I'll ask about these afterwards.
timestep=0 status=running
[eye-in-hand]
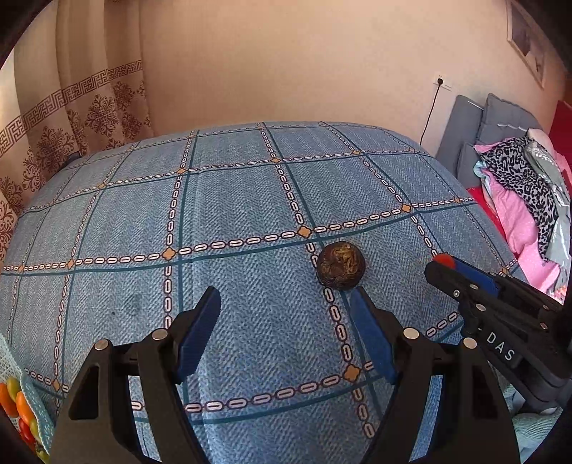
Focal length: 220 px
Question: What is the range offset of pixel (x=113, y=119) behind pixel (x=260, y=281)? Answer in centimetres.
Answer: 27.9 cm.

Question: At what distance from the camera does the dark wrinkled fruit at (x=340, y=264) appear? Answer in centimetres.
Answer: 16.1 cm.

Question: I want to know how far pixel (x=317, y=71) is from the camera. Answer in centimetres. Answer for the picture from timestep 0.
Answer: 78.7 cm.

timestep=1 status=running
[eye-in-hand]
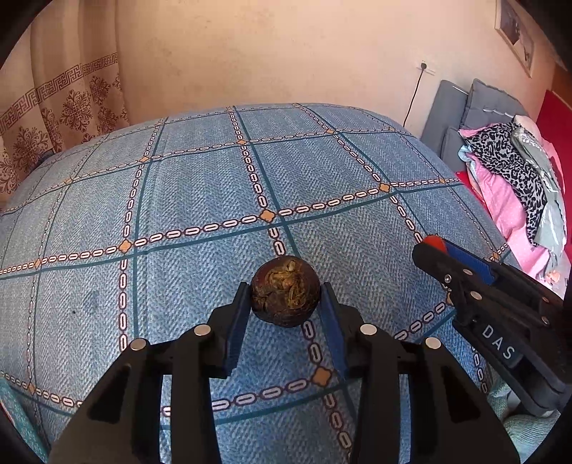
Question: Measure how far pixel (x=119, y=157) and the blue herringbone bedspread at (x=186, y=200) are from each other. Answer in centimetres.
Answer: 15.7 cm.

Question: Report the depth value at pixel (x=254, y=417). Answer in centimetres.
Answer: 9.3 cm.

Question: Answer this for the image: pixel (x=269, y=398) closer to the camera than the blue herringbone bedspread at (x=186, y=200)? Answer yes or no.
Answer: Yes.

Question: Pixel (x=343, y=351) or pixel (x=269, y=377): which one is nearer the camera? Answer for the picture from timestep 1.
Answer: Pixel (x=343, y=351).

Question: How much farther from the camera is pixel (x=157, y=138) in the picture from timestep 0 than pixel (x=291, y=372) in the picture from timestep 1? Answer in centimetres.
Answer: 23.3 cm.

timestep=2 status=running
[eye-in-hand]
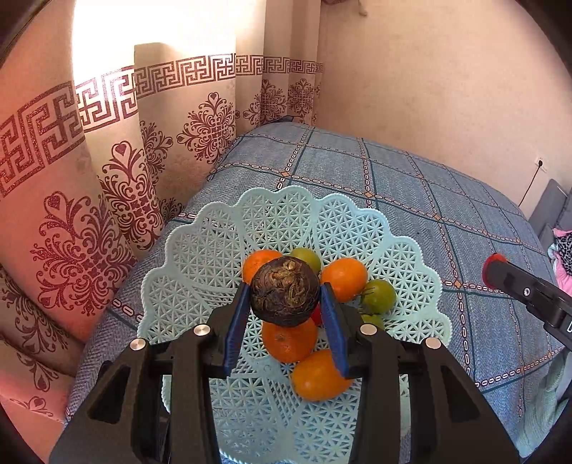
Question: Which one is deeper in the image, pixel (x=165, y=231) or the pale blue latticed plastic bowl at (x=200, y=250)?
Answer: Pixel (x=165, y=231).

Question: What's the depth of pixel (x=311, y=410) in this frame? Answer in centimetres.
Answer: 11.1 cm.

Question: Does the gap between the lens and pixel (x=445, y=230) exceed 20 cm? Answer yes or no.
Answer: Yes.

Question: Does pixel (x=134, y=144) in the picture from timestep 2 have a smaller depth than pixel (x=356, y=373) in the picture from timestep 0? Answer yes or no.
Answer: No.

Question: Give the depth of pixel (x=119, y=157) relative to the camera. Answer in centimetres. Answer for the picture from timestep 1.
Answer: 22.5 cm.

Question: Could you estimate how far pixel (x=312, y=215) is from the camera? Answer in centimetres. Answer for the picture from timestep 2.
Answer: 21.2 cm.

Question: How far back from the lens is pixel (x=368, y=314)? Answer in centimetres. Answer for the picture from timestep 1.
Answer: 13.9 cm.

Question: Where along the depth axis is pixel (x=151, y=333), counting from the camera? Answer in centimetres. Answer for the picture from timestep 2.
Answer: 10.5 cm.

